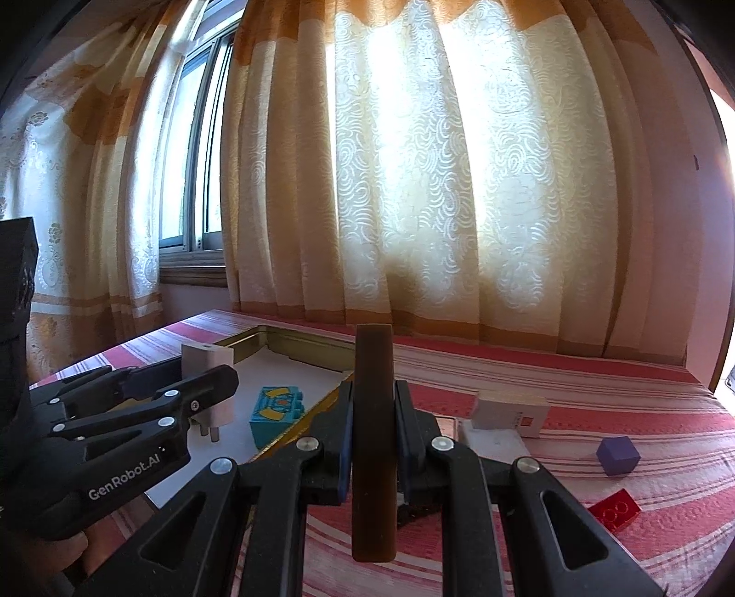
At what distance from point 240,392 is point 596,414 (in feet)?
1.461

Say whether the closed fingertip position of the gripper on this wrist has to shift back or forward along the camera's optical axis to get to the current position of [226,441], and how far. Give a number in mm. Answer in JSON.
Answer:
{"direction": "forward", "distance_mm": 95}

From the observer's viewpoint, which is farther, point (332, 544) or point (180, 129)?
point (180, 129)

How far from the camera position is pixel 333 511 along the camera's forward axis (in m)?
0.169

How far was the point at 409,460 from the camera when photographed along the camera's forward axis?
2.92 inches

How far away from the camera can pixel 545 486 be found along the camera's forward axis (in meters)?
0.054

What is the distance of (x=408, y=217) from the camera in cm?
48.7

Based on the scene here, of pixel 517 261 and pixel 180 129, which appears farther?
pixel 180 129

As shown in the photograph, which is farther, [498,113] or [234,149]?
[234,149]

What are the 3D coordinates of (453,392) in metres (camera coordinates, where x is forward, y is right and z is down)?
(0.337, 0.104, 0.096)

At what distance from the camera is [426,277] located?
19.06 inches

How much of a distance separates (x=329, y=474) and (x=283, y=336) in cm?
35.2

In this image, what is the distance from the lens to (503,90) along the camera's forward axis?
0.320 metres

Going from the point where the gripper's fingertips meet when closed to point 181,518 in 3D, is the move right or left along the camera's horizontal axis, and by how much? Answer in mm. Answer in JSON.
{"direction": "left", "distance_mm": 48}

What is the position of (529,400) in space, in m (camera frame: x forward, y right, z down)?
(0.240, 0.158, 0.084)

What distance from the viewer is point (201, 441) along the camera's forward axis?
216mm

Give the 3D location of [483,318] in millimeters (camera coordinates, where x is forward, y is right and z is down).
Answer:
(477, 200, 4)

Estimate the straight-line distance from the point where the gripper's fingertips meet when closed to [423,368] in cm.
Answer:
28.7

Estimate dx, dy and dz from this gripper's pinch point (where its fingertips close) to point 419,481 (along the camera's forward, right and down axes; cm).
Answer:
(-6.1, 1.2, 1.0)

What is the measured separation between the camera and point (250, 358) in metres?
0.390

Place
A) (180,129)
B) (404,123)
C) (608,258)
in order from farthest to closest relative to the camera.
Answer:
(180,129), (404,123), (608,258)

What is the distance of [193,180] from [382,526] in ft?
3.590

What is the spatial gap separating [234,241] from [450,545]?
710 millimetres

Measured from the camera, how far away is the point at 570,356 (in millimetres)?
418

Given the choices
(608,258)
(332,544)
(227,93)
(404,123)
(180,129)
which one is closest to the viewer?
(332,544)

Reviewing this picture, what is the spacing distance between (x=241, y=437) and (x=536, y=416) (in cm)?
28.9

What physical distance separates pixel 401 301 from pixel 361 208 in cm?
18.7
